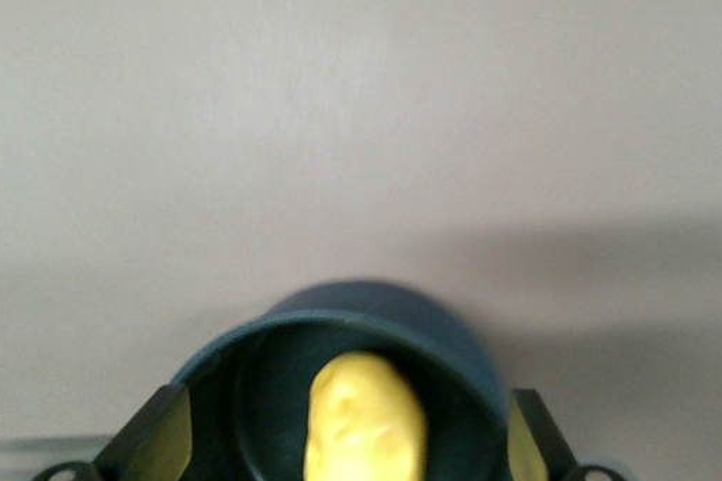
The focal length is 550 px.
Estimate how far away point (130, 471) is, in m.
0.115
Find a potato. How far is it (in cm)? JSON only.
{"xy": [366, 446], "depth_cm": 24.3}
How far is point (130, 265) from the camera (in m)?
0.321
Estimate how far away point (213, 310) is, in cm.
31.6
